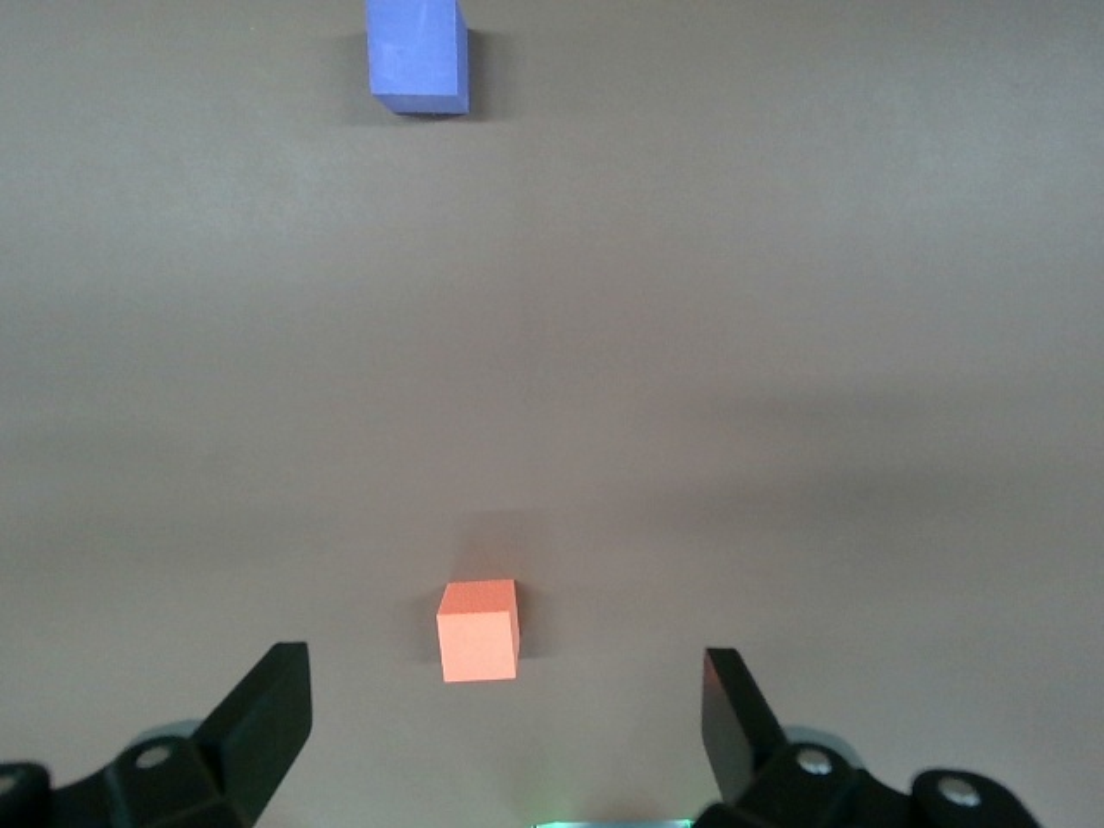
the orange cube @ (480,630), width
6.9 cm.
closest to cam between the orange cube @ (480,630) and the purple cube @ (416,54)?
The purple cube.
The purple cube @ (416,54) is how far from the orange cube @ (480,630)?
43.0 cm.
